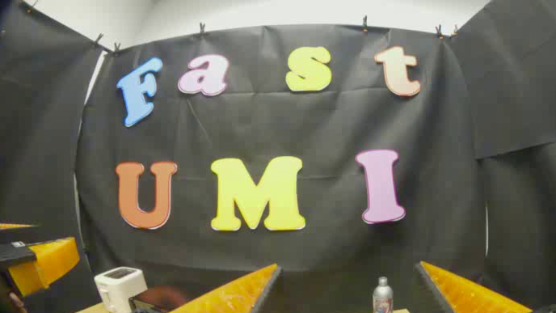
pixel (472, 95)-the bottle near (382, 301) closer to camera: bottle near (382, 301)
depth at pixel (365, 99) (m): 0.991
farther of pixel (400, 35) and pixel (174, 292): pixel (400, 35)
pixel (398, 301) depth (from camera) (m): 0.792
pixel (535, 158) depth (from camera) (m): 0.519
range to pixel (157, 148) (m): 1.034
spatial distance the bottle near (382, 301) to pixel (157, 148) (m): 1.063
